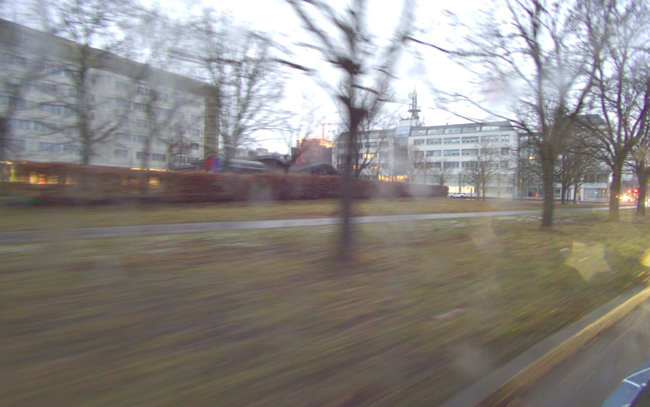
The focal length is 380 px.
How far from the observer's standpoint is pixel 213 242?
879 cm

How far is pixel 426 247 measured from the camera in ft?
29.4

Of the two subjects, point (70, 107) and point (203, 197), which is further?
point (70, 107)

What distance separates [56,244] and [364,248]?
6386 mm

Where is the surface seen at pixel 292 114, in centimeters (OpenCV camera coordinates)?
(-240, -630, 2794)

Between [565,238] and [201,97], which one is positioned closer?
[201,97]

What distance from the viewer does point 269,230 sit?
11118 mm

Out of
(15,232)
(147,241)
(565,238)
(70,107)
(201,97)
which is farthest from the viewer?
(70,107)

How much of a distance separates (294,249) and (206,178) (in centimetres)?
1584

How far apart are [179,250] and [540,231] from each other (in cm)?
1143

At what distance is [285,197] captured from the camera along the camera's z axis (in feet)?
99.2

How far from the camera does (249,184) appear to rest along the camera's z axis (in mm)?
25717

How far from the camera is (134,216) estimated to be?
43.8ft

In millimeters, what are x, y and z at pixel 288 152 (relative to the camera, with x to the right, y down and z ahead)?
(-3362, -4611, 35670)

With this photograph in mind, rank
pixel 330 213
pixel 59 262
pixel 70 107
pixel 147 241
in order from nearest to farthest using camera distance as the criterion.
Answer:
pixel 59 262
pixel 147 241
pixel 330 213
pixel 70 107

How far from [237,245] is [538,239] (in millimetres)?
8145

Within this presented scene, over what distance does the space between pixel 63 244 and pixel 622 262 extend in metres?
11.3

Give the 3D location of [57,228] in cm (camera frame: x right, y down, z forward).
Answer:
(-734, 65, 1061)

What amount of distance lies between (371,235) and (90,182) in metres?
13.9

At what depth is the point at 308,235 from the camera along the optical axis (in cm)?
1039

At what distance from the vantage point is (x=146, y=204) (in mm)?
19619

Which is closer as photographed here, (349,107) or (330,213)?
(349,107)

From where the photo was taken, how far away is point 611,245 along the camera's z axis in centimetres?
955
